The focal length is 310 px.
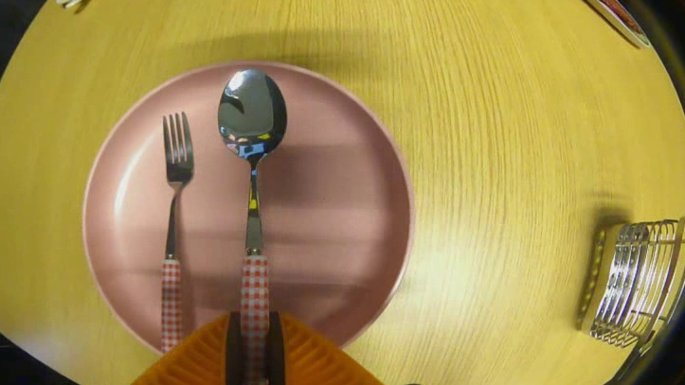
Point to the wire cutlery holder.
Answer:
[639,282]

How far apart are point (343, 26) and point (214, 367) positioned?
259 mm

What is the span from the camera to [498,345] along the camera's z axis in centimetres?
18.1

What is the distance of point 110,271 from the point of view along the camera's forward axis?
163 mm

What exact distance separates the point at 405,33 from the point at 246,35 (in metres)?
0.13

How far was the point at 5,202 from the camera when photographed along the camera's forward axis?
0.20 metres

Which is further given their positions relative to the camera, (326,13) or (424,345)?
(326,13)

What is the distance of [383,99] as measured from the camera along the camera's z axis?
8.02 inches

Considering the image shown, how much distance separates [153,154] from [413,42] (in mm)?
219

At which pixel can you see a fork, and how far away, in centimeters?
[171, 283], 16.1 centimeters

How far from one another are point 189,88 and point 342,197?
13.6 centimetres

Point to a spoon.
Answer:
(252, 158)

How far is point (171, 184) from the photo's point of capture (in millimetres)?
188

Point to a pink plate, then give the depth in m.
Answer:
(347,223), 0.185 m

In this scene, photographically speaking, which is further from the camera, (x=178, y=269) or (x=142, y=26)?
(x=142, y=26)

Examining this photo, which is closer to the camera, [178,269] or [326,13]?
[178,269]

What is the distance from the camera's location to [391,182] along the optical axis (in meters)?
0.18

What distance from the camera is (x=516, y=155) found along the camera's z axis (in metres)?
0.20

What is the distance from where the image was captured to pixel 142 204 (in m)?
0.19

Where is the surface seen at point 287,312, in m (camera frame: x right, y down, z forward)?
(-0.030, 0.085, 0.176)

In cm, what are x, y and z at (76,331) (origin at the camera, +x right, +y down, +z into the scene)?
(-23.3, 15.3, 17.8)
